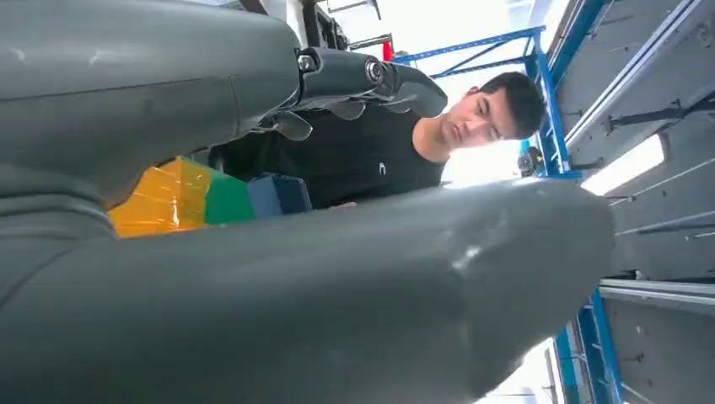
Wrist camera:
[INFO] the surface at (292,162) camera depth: 44.6 in
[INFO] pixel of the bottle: No bottle visible
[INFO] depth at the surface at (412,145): 43.4 in
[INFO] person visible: Yes
